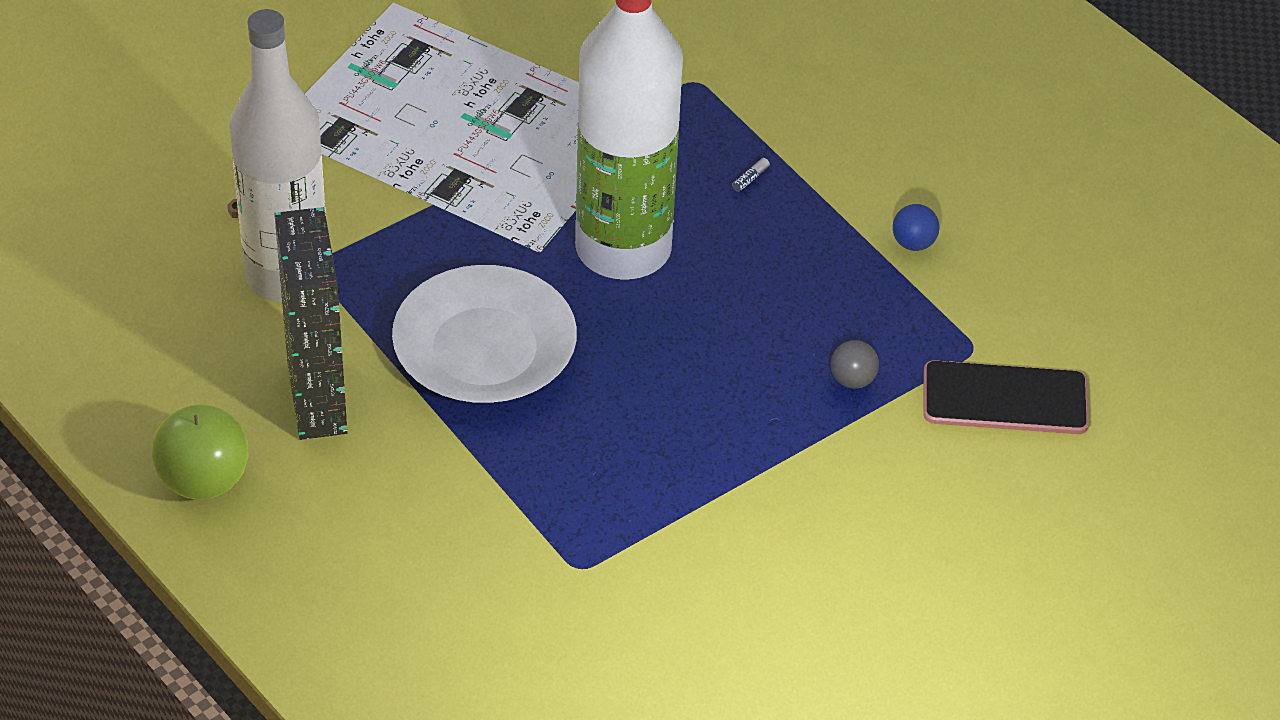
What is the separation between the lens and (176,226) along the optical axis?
268.6 cm

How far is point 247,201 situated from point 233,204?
15.6 centimetres

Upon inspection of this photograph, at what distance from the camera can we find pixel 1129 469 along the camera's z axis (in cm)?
253.4

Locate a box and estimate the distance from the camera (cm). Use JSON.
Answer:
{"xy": [311, 322], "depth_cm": 241.7}

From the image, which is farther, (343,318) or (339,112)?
(339,112)

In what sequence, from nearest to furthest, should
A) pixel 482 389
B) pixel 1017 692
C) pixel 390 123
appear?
pixel 1017 692 → pixel 482 389 → pixel 390 123

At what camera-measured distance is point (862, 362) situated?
2553mm

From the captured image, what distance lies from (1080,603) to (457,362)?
578mm

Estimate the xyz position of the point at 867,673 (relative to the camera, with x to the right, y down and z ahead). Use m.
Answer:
(0.184, 0.253, 2.385)

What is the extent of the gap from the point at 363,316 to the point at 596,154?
0.26m

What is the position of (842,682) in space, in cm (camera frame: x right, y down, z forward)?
(16.3, 26.0, 237.9)

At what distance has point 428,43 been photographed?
9.365 ft

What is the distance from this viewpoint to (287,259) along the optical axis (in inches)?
94.59

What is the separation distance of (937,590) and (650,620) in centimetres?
24.0

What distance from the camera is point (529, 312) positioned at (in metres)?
2.62

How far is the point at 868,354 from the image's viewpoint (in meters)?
2.56

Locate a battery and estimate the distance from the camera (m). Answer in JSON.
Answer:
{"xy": [751, 174], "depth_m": 2.738}

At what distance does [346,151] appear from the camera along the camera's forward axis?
2.75 meters

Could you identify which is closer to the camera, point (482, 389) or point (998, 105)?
point (482, 389)
